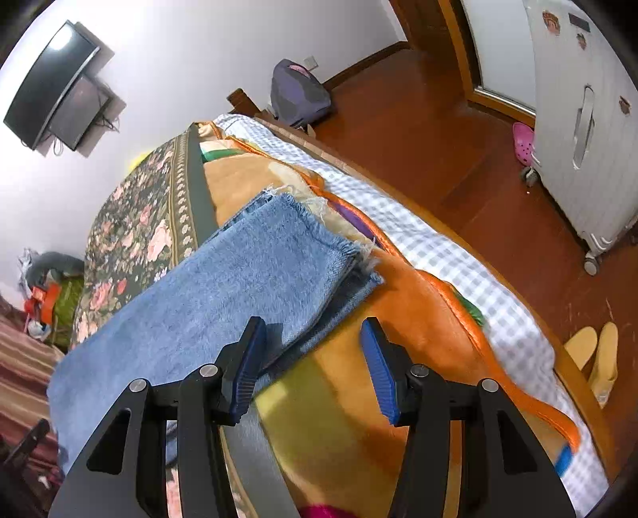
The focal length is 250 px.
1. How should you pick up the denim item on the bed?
Pinch a thick fold of the denim and lift slowly so the bedding underneath isn't dragged along.
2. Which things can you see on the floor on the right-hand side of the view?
Yellow slippers, a pink clog and a wheeled white cabinet
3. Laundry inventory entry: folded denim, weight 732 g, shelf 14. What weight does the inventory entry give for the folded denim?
The entry gives a weight of 732 g.
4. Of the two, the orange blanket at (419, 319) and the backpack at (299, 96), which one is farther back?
the backpack
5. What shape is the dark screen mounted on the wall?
Flat and rectangular
